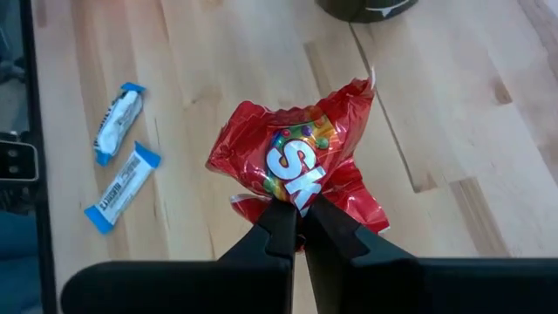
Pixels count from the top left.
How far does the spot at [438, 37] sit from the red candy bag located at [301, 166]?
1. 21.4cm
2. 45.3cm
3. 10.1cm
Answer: 1
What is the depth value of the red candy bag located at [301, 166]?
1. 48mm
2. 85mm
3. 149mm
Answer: 2
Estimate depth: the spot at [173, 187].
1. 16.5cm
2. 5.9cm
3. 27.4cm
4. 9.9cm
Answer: 3
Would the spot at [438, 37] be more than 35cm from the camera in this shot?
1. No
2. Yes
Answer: 1
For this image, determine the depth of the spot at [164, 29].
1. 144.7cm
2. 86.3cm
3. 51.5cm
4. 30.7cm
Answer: 4
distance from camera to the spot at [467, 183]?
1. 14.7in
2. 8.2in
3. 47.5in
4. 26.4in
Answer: 2
